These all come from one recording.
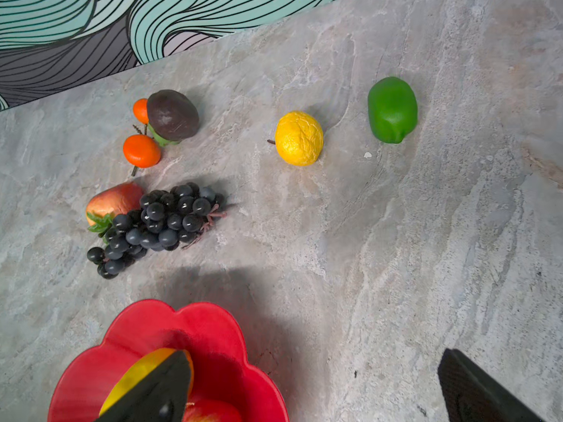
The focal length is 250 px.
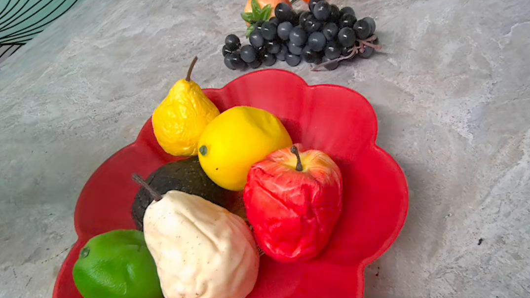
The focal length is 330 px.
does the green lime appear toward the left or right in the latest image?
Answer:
left
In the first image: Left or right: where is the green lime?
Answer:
right
